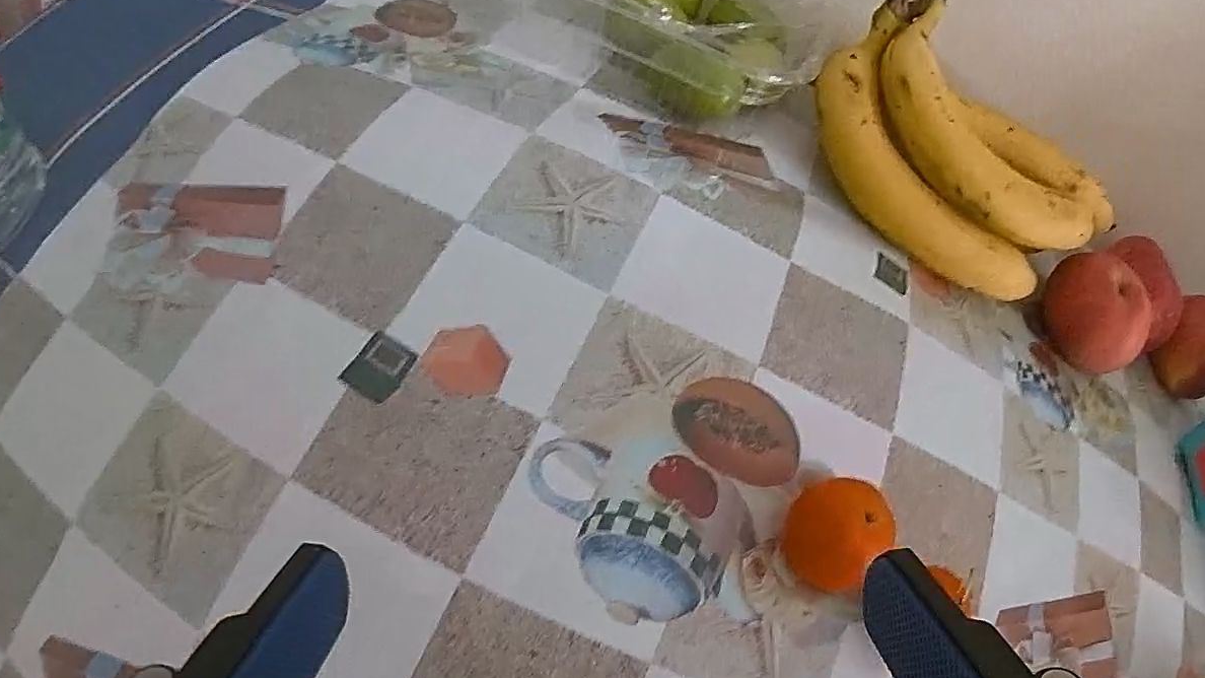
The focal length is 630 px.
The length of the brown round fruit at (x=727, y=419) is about 5.4 centimeters.
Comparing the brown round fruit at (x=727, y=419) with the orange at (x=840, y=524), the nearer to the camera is the orange.
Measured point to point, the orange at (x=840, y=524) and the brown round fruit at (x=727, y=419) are 6.2 centimeters apart.
